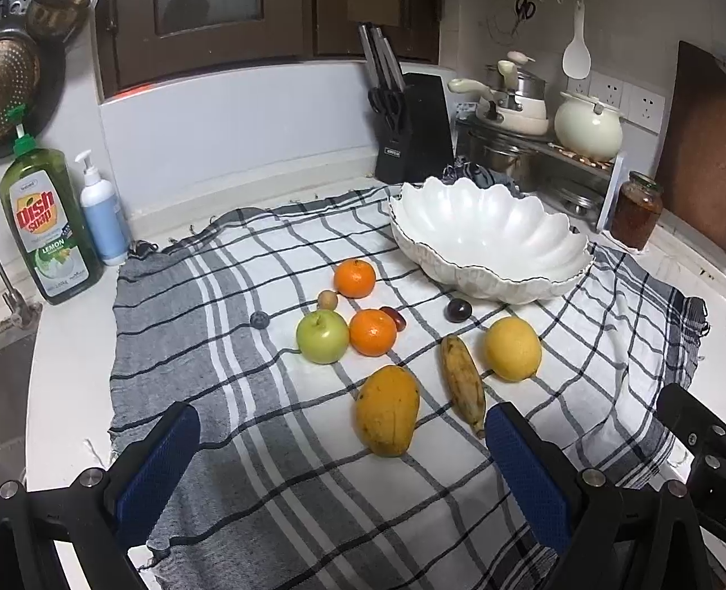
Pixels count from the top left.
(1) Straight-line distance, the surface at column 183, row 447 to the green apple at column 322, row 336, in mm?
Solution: roughly 214 millimeters
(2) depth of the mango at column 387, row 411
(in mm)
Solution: 249 millimeters from the camera.
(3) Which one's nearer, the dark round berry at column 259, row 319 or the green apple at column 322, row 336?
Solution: Looks like the green apple.
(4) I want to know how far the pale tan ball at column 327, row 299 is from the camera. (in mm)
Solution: The pale tan ball at column 327, row 299 sits about 372 millimeters away.
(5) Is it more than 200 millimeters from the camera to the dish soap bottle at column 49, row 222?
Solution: Yes.
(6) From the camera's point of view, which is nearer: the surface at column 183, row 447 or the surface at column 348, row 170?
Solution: The surface at column 183, row 447 is closer to the camera.
